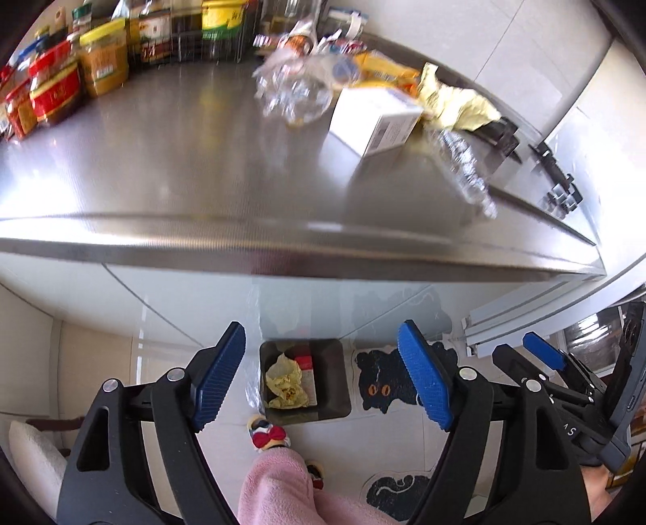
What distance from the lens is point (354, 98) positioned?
16.7 centimetres

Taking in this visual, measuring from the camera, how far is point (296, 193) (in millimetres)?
159

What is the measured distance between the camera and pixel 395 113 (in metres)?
0.169

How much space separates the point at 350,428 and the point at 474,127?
96.2 centimetres

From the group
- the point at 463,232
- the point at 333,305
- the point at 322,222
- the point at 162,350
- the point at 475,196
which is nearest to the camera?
the point at 322,222

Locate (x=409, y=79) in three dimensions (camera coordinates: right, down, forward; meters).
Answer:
(0.103, -0.215, 0.225)

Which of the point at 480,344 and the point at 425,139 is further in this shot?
the point at 480,344

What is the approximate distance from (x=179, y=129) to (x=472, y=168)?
28.5cm

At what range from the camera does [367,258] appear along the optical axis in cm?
15.4

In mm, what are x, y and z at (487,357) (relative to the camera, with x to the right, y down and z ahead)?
(875, 518, 1039)

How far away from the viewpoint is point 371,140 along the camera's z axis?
7.29 inches

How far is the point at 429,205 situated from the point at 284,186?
11.9 centimetres

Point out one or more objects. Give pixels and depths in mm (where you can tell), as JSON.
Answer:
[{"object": "red-and-white carton", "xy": [309, 374], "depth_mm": 643}, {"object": "crumpled yellow wrapper", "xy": [286, 382], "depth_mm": 581}, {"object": "stove", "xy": [557, 178]}, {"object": "dark square trash bin", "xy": [335, 388], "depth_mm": 563}, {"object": "black cat mat", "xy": [380, 384], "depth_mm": 875}, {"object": "steel counter", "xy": [182, 162], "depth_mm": 149}]

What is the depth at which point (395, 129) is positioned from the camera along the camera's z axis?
18.9cm

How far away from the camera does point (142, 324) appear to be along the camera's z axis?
0.458 m

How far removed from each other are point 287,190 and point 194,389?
13.0cm

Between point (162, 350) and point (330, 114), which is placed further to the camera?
point (162, 350)

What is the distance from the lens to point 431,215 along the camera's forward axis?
0.186 metres
